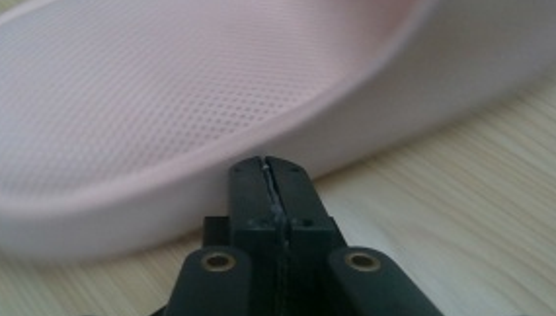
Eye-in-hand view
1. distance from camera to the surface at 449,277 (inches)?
4.7 in
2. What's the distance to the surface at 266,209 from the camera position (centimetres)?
7.9 cm
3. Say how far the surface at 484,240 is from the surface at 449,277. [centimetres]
1.6 cm
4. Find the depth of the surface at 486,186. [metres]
0.135 m
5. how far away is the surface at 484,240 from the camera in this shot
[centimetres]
12.7 cm
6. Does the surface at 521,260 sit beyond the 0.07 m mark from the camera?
yes
